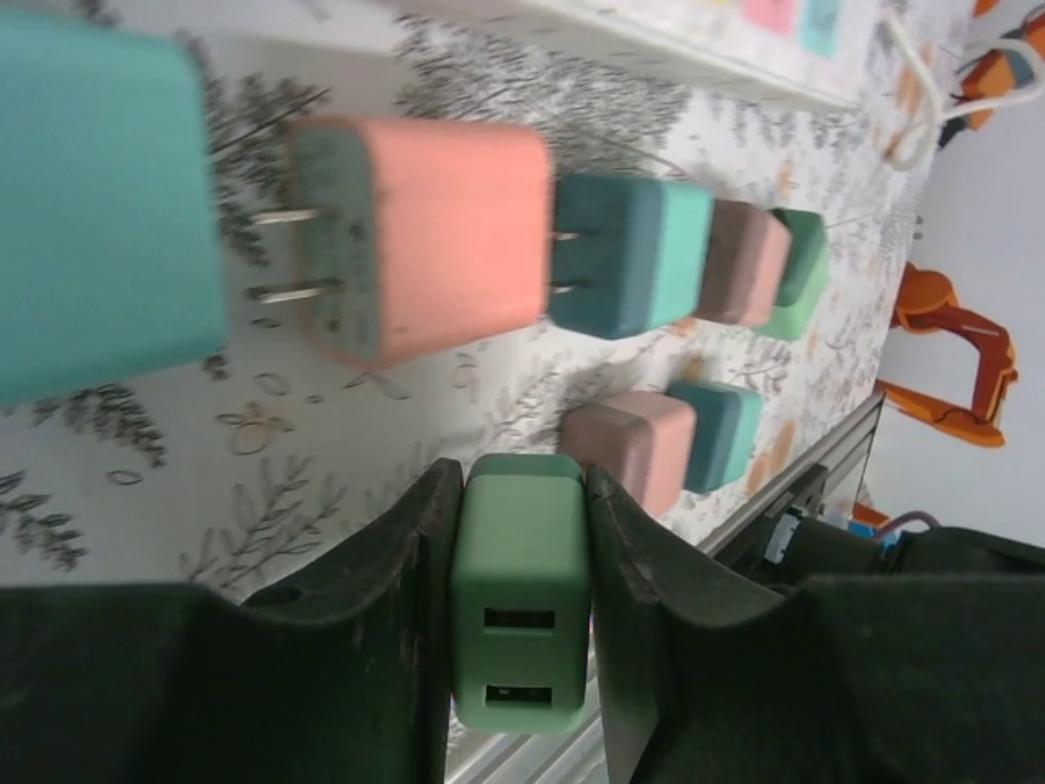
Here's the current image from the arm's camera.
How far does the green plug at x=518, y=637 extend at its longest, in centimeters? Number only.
5.5
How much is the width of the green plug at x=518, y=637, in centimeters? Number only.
2.4
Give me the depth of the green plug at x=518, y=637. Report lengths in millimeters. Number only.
111
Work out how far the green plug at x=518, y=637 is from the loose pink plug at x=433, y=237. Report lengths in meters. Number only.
0.070
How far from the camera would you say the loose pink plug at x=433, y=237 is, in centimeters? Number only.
10.7
